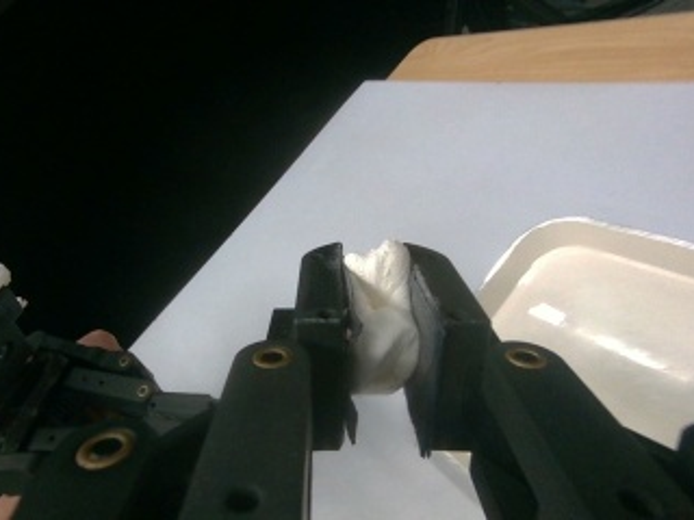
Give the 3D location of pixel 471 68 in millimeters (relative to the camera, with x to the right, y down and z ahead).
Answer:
(129, -200, 497)

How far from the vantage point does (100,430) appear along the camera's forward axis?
2.33 inches

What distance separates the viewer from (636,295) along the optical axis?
0.804 feet

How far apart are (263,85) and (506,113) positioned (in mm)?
611

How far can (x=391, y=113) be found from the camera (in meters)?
0.49

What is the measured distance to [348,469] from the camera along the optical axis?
0.28 m

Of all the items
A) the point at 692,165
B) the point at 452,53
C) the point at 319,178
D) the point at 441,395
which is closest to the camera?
the point at 441,395

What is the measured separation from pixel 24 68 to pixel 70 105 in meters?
0.08

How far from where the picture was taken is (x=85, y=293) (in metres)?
0.86

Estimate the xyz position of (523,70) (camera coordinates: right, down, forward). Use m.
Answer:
(0.164, -0.177, 0.444)

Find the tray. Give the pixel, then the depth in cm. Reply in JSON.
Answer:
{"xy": [625, 347], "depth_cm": 23.4}

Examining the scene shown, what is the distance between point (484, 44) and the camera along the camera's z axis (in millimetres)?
511

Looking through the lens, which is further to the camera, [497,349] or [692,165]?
[692,165]

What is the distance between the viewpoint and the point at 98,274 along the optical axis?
0.86m

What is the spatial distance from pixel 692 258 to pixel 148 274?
86.9 cm

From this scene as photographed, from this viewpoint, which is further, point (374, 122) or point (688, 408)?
point (374, 122)

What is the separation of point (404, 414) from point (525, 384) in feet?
0.73

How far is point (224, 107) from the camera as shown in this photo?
2.835 feet
